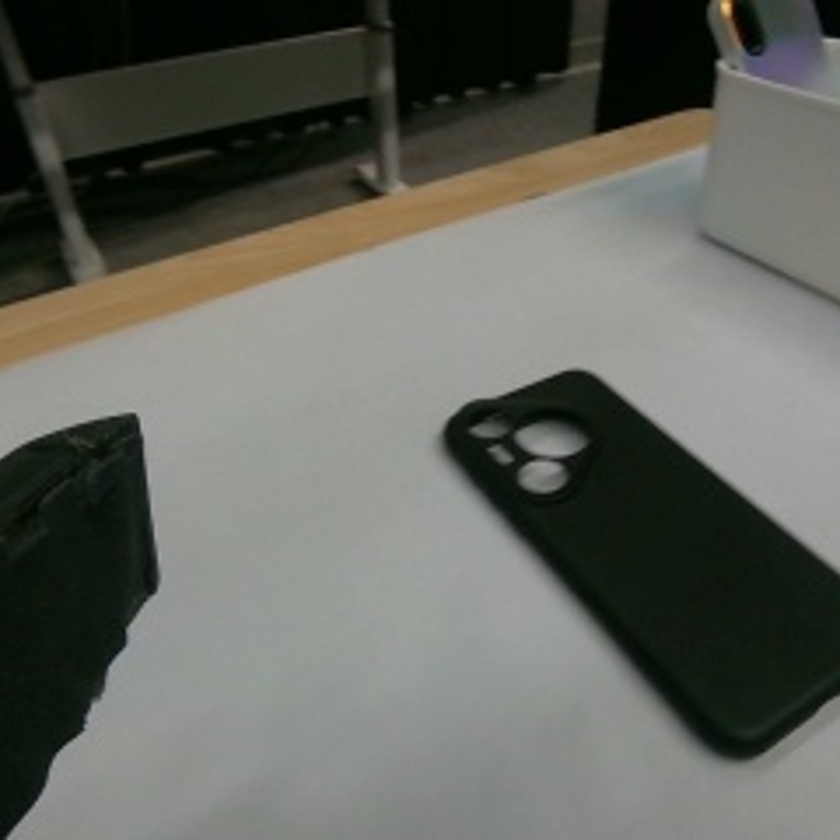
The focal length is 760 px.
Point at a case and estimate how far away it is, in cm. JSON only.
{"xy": [666, 551], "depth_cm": 25.5}
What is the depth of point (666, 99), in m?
1.388
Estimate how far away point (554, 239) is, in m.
0.443
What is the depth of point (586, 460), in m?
0.286
